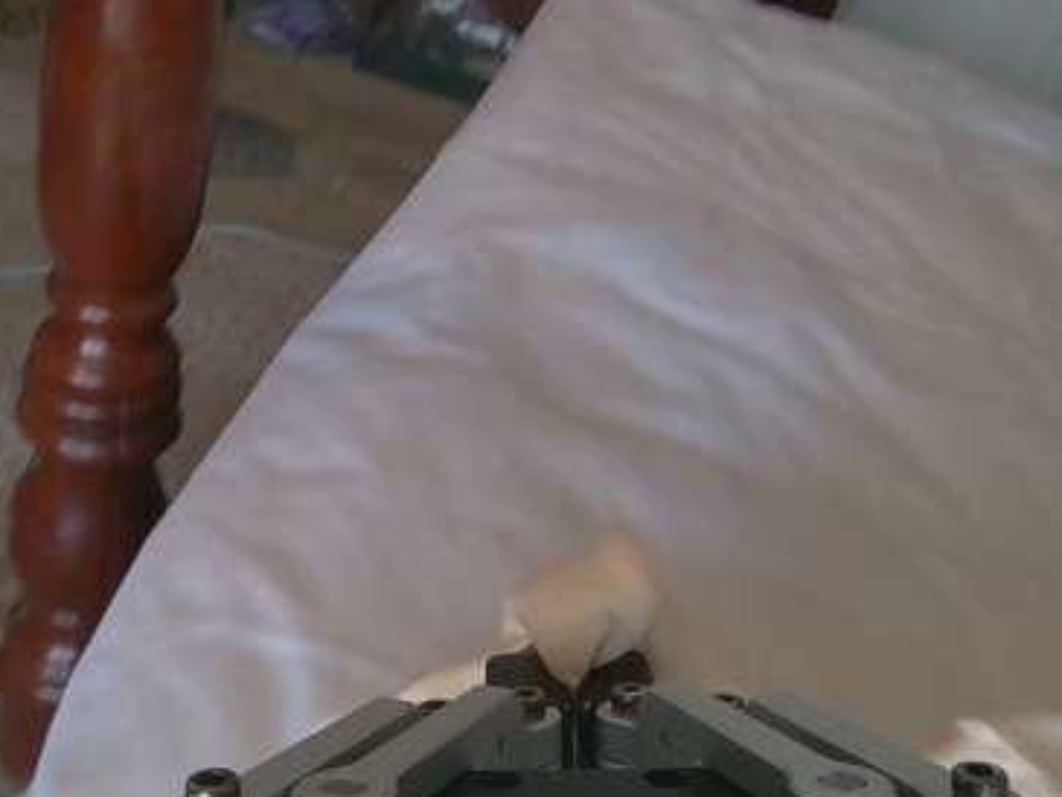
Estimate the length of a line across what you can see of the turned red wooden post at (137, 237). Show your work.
Real span ≈ 8.0 cm
Edges: (45, 230), (190, 242)
Apparent span = √((190 − 45)² + (242 − 230)²) = 145 px
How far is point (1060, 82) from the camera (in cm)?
331.7
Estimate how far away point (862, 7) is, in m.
3.311
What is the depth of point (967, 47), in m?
3.311
